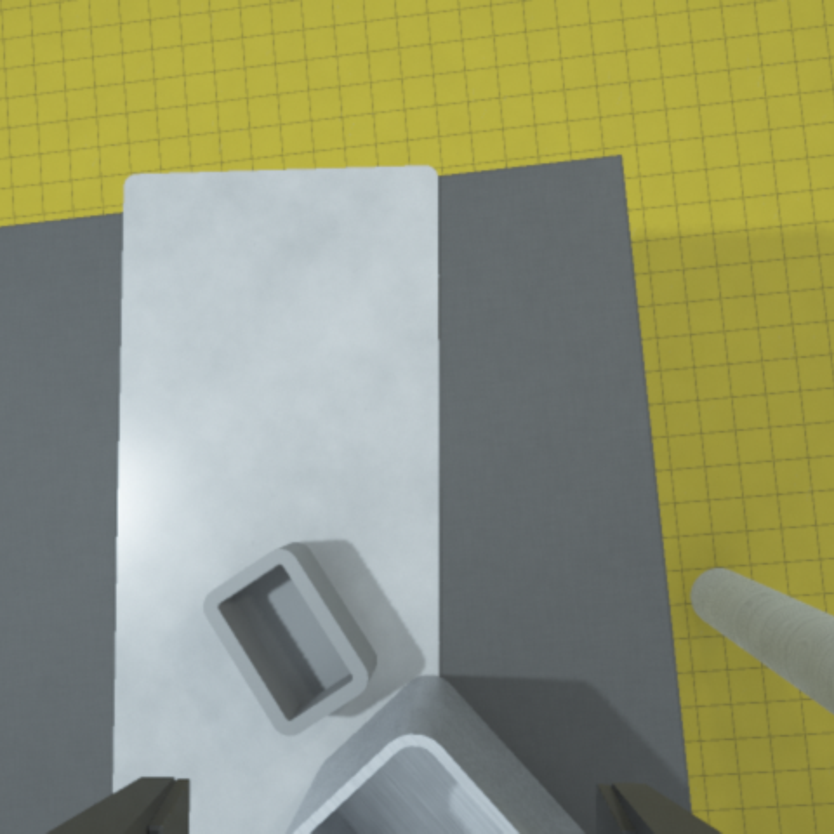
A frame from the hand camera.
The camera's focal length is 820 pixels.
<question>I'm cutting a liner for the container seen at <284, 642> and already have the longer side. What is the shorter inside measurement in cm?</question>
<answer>4.7</answer>
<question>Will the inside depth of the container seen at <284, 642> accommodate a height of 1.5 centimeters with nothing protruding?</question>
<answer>yes</answer>
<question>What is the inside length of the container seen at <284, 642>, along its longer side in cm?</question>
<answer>8.0</answer>
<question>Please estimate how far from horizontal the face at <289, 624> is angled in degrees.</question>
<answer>0</answer>
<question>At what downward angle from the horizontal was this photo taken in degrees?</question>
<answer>85</answer>
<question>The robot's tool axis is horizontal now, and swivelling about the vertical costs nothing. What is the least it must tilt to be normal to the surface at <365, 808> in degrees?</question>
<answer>90</answer>
